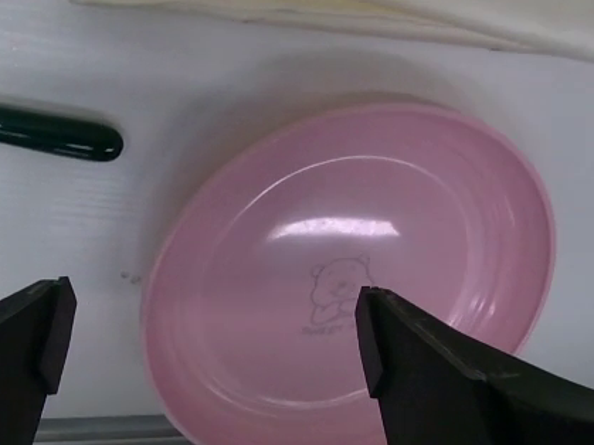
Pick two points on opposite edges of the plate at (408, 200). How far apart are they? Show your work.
Physical size ≈ 19.5 cm
Edges: (170, 419), (511, 144)
Size in the image = √((511 − 170)² + (419 − 144)²) = 438 px
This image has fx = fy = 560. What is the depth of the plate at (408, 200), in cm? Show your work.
Distance from the camera = focal length × physical size ÷ size in the image = 560 × 19.5 ÷ 438 = 24.9 cm
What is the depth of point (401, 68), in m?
0.23
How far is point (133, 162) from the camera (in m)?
0.23
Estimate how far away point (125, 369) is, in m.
0.27
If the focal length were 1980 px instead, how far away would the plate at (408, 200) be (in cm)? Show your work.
Distance from the camera = focal length × physical size ÷ size in the image = 1980 × 19.5 ÷ 438 = 88.2 cm
